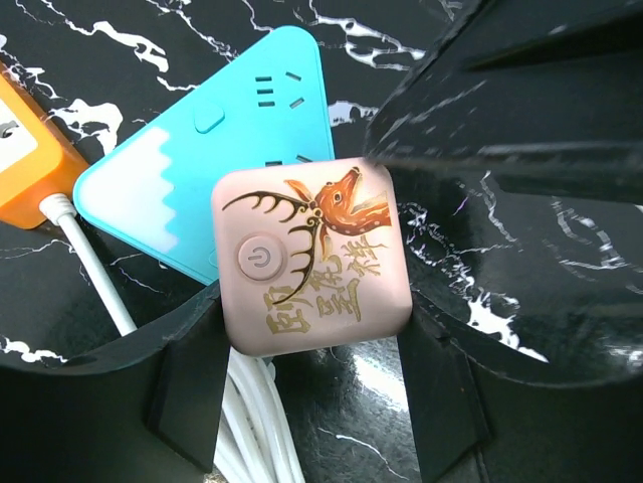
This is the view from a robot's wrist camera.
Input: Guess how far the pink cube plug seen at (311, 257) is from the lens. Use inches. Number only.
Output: 4.6
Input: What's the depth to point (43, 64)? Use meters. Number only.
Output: 0.227
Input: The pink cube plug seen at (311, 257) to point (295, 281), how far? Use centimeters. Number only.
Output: 0.9
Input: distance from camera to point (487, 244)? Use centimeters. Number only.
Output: 23.4
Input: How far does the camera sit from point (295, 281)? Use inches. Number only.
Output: 4.5
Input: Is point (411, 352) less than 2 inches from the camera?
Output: no
